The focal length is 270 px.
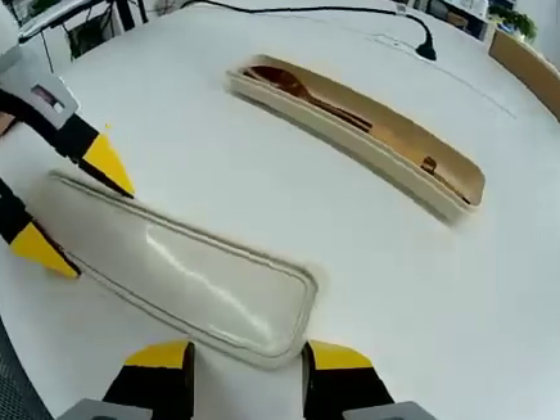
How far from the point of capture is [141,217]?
15.8cm

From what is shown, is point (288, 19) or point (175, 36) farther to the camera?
point (288, 19)

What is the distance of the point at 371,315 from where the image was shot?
0.13 meters

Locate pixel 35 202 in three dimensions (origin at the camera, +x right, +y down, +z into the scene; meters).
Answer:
(-0.205, -0.010, 0.160)

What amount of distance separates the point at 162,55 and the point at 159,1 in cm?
176.3

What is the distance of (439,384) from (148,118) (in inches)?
11.80

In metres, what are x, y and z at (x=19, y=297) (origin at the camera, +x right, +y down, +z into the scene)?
(-0.176, 0.059, 0.114)

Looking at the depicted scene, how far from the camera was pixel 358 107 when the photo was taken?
0.692 feet

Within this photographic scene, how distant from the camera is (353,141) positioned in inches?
7.43

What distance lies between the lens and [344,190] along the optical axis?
0.18 meters

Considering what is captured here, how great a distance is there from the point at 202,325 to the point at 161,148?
0.460ft

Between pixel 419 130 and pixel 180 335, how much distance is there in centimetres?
21.7

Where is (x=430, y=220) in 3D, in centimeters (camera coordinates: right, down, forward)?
(10.6, 0.6, 16.9)

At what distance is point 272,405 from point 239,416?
1.7 cm

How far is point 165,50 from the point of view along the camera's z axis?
31.8 cm

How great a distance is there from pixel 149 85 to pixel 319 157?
210 millimetres

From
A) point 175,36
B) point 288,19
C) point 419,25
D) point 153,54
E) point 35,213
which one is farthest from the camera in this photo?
point 419,25

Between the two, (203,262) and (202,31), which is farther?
(202,31)

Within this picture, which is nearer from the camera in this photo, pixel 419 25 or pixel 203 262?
pixel 203 262

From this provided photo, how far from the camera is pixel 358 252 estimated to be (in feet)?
0.50

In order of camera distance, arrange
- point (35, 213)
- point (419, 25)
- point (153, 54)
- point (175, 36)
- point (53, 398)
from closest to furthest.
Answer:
point (53, 398) → point (35, 213) → point (153, 54) → point (175, 36) → point (419, 25)

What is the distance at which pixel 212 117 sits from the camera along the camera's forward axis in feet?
0.71

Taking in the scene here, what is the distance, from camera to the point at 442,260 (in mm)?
153
